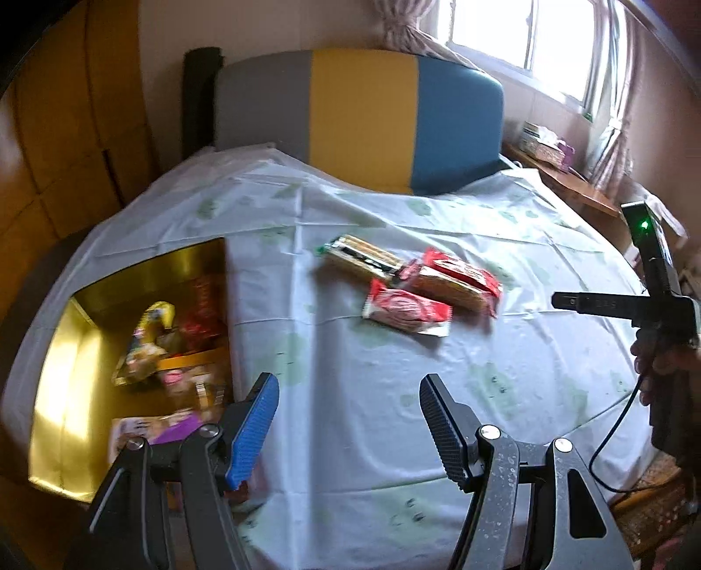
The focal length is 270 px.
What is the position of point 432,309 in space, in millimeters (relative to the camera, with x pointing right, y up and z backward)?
(87, -4, -269)

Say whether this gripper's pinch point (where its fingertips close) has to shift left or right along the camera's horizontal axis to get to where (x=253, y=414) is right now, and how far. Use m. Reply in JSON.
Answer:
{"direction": "left", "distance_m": 0.033}

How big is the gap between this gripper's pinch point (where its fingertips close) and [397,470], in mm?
110

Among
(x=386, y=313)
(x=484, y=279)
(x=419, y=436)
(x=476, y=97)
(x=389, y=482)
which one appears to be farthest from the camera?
(x=476, y=97)

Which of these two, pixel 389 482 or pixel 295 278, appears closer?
pixel 389 482

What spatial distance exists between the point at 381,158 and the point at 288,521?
1.004 m

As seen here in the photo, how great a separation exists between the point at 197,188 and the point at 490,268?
23.92 inches

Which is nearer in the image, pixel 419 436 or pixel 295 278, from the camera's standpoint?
pixel 419 436

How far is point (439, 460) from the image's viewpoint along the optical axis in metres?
0.183

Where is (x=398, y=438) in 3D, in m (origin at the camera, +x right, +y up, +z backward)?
(0.040, -0.106, -0.196)

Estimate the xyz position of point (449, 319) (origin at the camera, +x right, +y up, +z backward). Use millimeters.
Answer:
(112, -15, -282)

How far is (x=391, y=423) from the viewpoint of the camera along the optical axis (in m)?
0.204

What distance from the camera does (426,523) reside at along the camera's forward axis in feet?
0.481

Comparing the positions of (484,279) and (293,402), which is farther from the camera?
(484,279)

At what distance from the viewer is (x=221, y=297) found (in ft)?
0.904

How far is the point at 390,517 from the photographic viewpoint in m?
0.151

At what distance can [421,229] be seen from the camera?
0.389 metres

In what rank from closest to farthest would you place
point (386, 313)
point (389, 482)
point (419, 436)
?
1. point (389, 482)
2. point (419, 436)
3. point (386, 313)

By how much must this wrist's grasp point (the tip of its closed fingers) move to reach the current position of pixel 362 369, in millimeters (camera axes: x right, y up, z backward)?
(14, -22, -106)

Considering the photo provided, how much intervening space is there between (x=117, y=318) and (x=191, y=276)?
0.128 meters

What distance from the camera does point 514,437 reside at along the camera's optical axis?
0.629 feet

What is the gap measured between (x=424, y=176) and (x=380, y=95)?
34.9 centimetres

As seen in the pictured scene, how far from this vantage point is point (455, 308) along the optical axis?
293mm

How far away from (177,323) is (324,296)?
0.171 m

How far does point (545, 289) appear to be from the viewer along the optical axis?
33.4 centimetres

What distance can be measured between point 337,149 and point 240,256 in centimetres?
70.9

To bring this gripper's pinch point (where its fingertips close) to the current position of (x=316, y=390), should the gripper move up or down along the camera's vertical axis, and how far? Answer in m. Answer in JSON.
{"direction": "down", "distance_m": 0.038}
